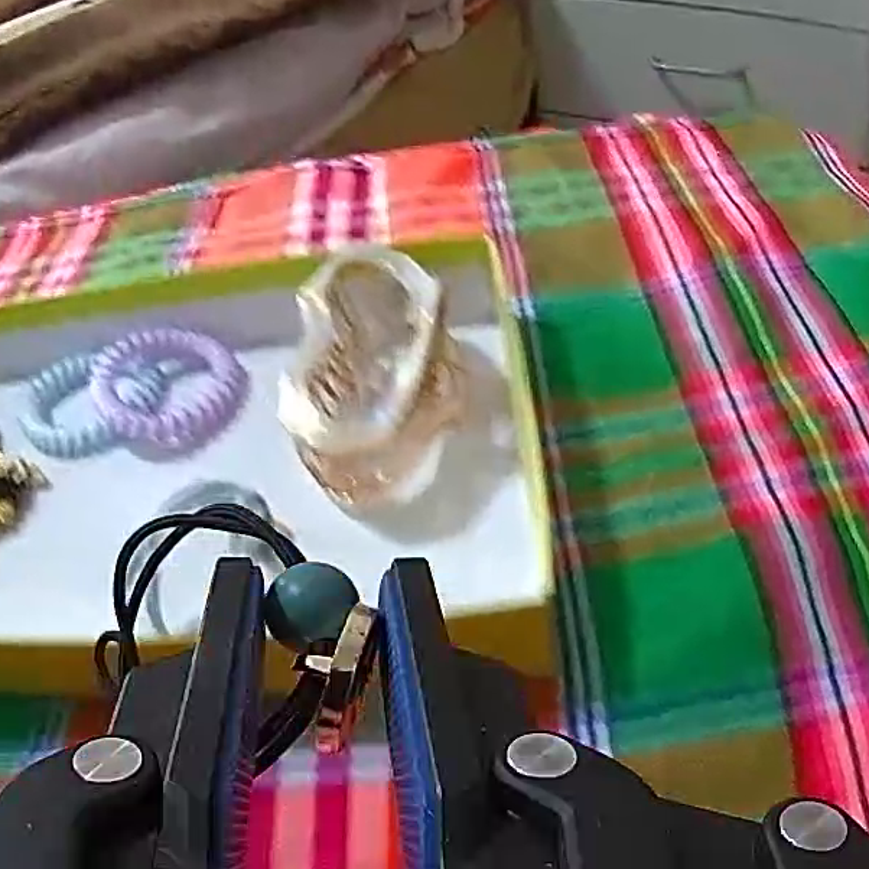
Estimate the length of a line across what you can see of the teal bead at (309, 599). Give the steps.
True size ≈ 1.3 cm
Opposite edges: (284, 642), (331, 564)
Size in the image = √((331 - 284)² + (642 - 564)²) = 91 px
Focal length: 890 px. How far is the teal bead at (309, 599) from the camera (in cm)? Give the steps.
Depth = focal length × true size / size in the image = 890 × 1.3 / 91 = 12.7 cm
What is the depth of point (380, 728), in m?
0.200
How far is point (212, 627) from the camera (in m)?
0.100
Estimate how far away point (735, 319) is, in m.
0.279
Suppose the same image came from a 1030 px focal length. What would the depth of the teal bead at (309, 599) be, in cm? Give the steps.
Depth = focal length × true size / size in the image = 1030 × 1.3 / 91 = 14.7 cm
